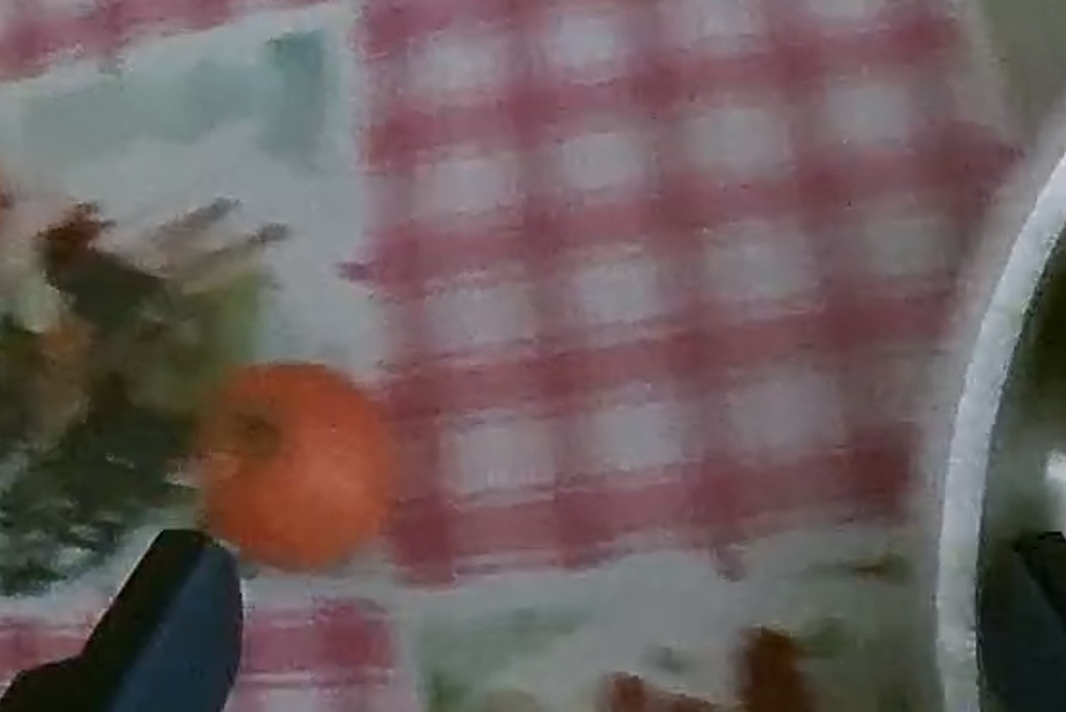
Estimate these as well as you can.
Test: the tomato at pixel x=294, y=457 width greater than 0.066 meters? No
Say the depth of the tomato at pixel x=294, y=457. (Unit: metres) 0.185 meters
